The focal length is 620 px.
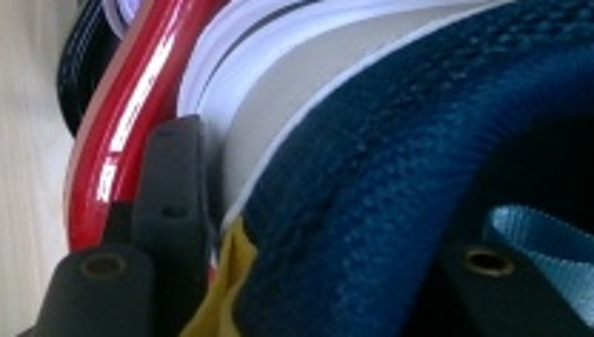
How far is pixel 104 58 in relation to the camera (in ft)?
1.08

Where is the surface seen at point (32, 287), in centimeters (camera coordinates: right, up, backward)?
(-20.6, -9.3, -46.5)

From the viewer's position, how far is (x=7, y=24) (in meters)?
0.40

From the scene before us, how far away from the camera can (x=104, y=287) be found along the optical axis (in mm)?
69

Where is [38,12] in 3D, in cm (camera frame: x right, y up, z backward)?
(-18.1, 10.9, -40.9)

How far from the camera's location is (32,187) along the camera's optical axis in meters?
0.44

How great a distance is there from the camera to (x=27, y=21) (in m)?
0.41

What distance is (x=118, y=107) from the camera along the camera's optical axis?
15.2 centimetres

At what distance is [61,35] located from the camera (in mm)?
419

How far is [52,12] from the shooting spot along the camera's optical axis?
0.41m

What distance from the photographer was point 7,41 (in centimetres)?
40.7
